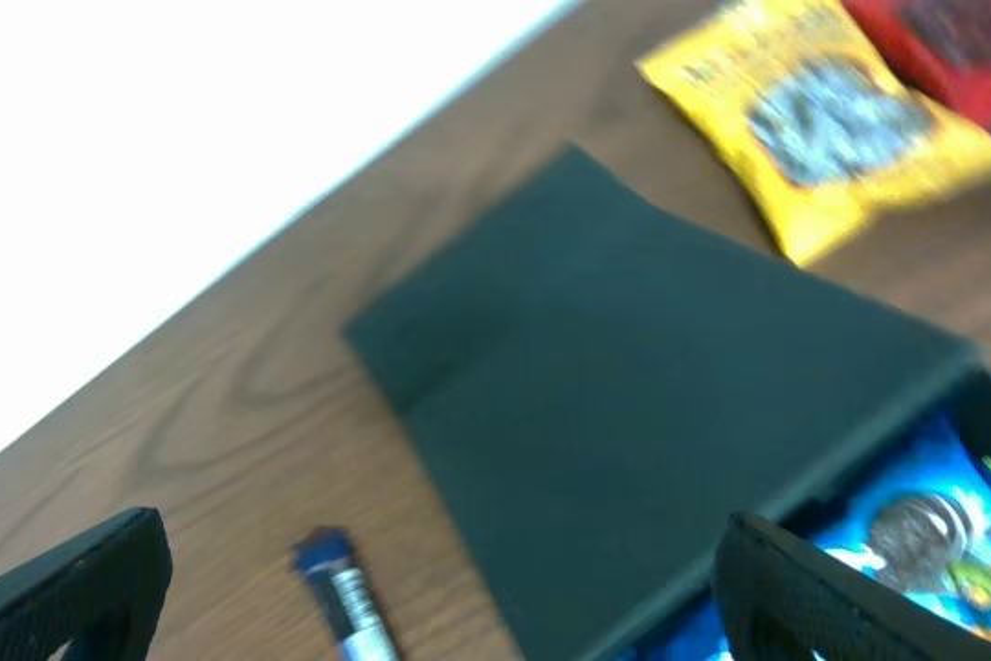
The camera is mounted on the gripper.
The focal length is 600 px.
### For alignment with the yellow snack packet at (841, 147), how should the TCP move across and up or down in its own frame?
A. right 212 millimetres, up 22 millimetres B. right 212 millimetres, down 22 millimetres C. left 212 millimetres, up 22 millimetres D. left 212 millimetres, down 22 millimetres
A

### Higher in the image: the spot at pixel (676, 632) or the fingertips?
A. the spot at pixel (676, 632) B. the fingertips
B

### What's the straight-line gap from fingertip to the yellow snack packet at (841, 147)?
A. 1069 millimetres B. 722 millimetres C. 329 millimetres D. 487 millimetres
C

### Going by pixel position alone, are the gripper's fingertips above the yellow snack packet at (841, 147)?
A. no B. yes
A

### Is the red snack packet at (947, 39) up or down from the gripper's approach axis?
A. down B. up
B

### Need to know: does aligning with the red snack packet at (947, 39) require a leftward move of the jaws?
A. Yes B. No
B

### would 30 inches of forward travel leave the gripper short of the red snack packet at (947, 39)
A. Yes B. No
B

